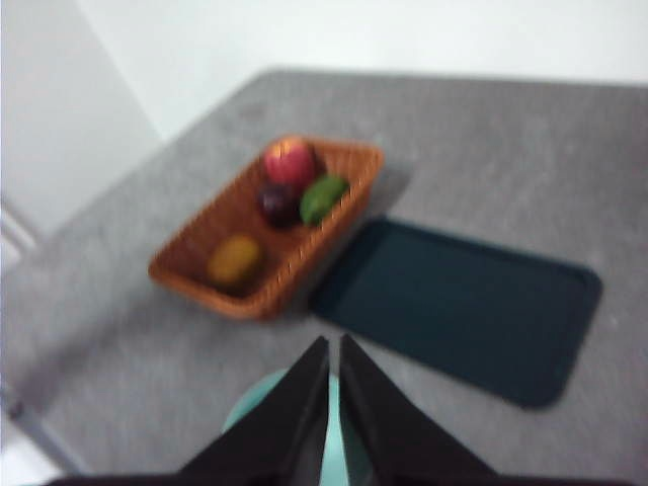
Estimate how far the flat dark tray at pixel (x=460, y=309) sits to the left or right of the gripper tips. Use inches. Roughly is fine. Return JSON. Use signs: + is right.
=> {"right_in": 5}
Robot, how far forward along the gripper's axis is the small orange-brown fruit from your fingertips, in inches? Roughly is fine. Return JSON.
=> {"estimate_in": 15}
Sideways move to line up with the small orange-brown fruit, please. Use inches. Roughly is fine. Return JSON. Positive means right.
=> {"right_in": -4}
Should the TCP slide left or right to align with the brown woven basket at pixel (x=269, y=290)? Return JSON.
=> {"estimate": "left"}
depth from camera for the brown woven basket
Use inches. Roughly is fine. Return JSON.
=> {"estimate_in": 19}
